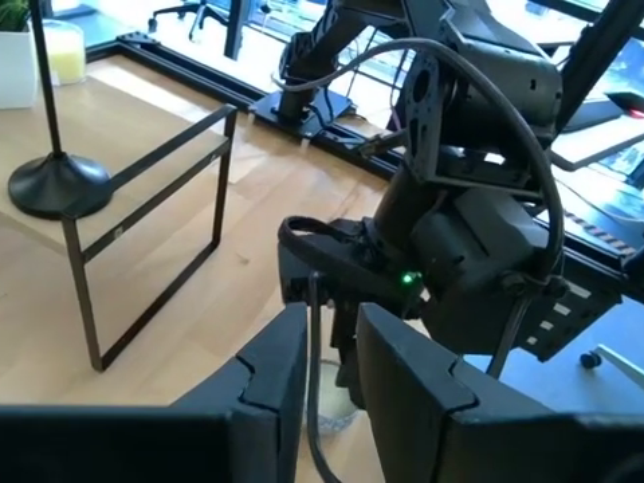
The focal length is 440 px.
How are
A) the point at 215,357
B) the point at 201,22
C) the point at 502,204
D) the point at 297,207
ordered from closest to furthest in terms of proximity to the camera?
the point at 502,204 → the point at 215,357 → the point at 297,207 → the point at 201,22

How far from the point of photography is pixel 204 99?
766 millimetres

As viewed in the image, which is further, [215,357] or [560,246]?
[215,357]

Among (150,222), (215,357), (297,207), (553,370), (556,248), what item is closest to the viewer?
(556,248)

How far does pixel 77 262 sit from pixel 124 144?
0.14 meters

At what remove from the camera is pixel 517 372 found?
1618 millimetres

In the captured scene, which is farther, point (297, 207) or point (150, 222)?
point (297, 207)

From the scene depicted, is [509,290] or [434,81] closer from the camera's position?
[509,290]

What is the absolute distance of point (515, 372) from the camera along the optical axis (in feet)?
5.31

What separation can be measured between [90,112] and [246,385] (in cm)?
40.9

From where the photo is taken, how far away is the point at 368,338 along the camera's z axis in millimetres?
93

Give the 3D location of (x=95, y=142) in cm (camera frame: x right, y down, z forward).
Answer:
(-19.3, -8.4, 35.6)

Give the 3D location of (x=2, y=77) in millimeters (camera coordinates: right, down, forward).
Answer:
(-262, -135, 334)

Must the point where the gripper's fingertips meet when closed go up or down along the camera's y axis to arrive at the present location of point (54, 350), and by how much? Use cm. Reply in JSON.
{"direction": "down", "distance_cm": 7.7}

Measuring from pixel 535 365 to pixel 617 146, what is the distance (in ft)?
3.23

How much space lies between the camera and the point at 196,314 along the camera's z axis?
436 millimetres

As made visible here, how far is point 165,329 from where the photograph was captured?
41.4 cm

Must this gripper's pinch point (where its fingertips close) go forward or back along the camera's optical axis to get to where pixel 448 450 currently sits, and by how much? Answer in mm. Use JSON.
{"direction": "back", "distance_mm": 51}

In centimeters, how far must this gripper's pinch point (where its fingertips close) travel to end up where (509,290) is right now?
13.8

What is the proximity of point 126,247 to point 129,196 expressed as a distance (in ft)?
0.57

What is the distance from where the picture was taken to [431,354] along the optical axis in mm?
77

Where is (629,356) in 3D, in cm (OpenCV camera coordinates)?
(126.2, 47.3, 186.5)

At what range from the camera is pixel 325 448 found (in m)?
0.38

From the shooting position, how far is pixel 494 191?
24.1 centimetres

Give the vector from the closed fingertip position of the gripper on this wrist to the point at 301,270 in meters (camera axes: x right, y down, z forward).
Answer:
(-0.017, 0.000, 0.188)

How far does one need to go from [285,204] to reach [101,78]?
0.42 m

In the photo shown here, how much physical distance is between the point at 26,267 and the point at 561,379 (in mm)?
1776
